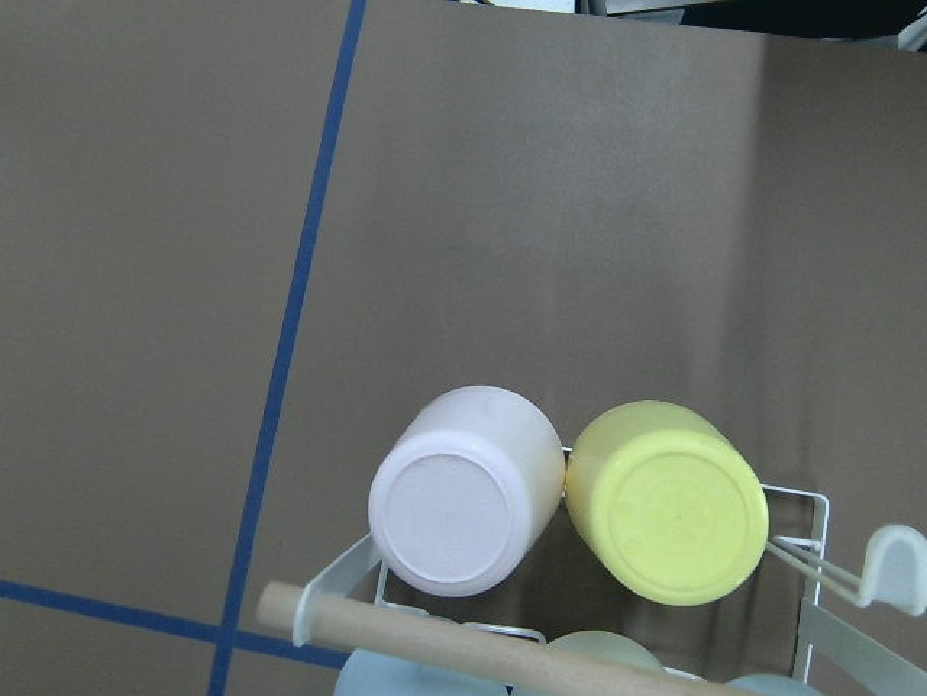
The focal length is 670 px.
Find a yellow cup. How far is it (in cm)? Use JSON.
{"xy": [664, 499], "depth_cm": 22.0}
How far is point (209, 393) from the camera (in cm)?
40.2
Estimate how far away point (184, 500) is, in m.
0.40
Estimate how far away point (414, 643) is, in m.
0.21
